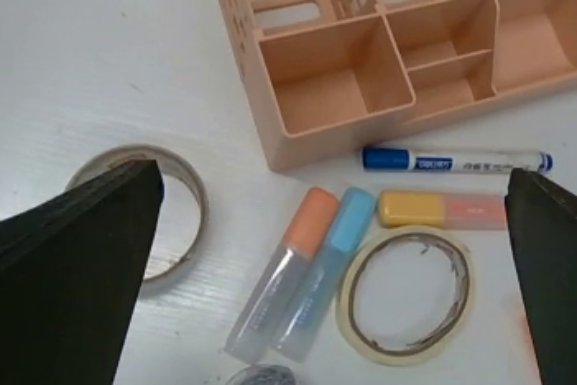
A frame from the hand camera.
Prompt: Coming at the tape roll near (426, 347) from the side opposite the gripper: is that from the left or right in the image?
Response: right

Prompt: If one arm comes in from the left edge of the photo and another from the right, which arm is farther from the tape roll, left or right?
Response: left

